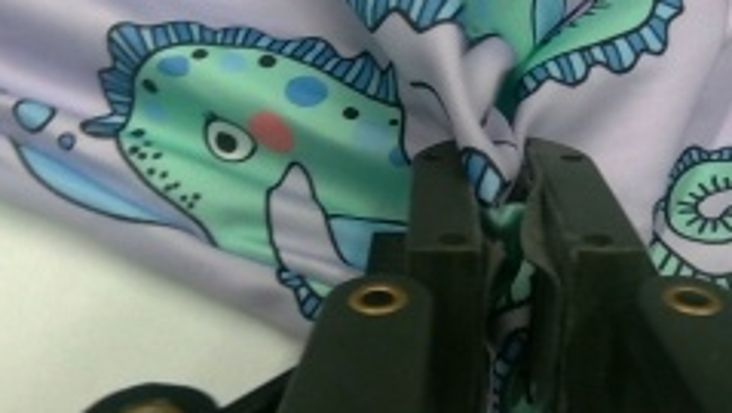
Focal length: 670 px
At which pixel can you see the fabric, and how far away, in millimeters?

506,301, 89 mm

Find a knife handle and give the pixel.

I don't see the knife handle anywhere in the frame.

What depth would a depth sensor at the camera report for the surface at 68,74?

I'd say 119 mm.

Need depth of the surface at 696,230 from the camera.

The depth is 100 mm.

